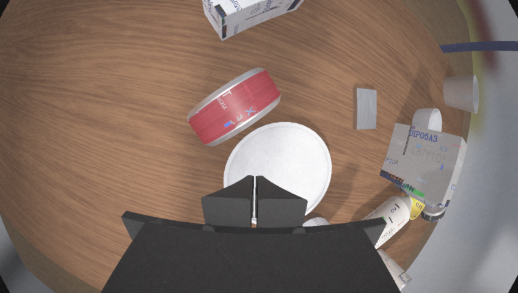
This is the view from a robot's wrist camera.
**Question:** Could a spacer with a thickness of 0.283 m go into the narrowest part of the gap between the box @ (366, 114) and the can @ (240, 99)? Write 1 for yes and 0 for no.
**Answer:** 0

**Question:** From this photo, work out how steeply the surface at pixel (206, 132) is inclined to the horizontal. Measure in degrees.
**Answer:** 46 deg

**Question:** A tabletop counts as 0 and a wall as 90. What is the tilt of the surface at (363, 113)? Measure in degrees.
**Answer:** 0 deg

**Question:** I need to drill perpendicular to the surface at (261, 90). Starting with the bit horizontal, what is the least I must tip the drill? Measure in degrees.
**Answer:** 59 deg

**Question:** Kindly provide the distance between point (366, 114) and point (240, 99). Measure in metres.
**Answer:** 0.201 m

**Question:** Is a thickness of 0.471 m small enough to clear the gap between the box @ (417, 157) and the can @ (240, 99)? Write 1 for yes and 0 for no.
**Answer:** 0

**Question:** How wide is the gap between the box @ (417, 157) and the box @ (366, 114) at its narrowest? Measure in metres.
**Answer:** 0.060 m

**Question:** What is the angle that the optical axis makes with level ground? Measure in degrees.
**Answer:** 73 deg

